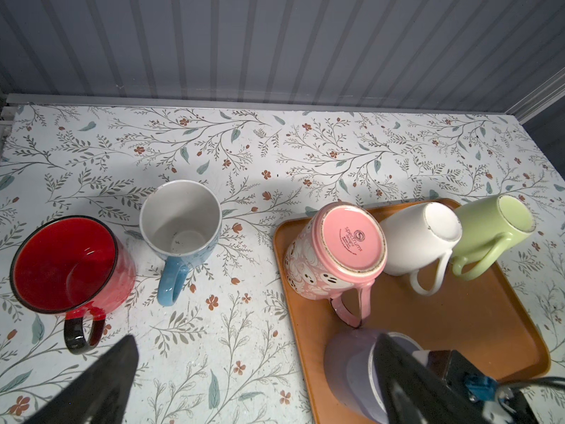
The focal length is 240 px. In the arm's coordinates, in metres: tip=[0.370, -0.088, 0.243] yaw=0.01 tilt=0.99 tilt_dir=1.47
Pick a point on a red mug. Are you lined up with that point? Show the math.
Red mug: pixel (72, 268)
Where the gripper would land if lowered straight down: (225, 350)
Gap right in the picture: about -0.192 m
Gap up in the picture: about 0.082 m
Picture right, in the arm's axes = (cos(yaw), sin(yaw)) = (cos(0.01), sin(0.01)) = (1.000, 0.010)
Picture up, in the arm's axes = (-sin(yaw), cos(yaw)) = (-0.010, 1.000)
Move = gap right * picture right + gap up * picture up = -0.192 * (1.000, 0.010) + 0.082 * (-0.010, 1.000) = (-0.193, 0.080) m
Target = tip + move = (0.370, -0.088) + (-0.193, 0.080) = (0.177, -0.008) m
Length of the move = sqrt((-0.193)^2 + 0.080^2) = 0.209 m
Lined up (within 0.02 m)? 0.209 >= 0.02, so no
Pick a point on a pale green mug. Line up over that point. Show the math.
Pale green mug: pixel (498, 221)
Where the gripper would land if lowered straight down: (225, 350)
Gap right in the picture: about 0.354 m
Gap up in the picture: about 0.141 m
Picture right, in the arm's axes = (cos(yaw), sin(yaw)) = (cos(0.01), sin(0.01)) = (1.000, 0.010)
Picture up, in the arm's axes = (-sin(yaw), cos(yaw)) = (-0.010, 1.000)
Move = gap right * picture right + gap up * picture up = 0.354 * (1.000, 0.010) + 0.141 * (-0.010, 1.000) = (0.353, 0.145) m
Target = tip + move = (0.370, -0.088) + (0.353, 0.145) = (0.723, 0.057) m
Length of the move = sqrt(0.353^2 + 0.145^2) = 0.382 m
Lined up to begin with (within 0.02 m)? 0.382 >= 0.02, so no
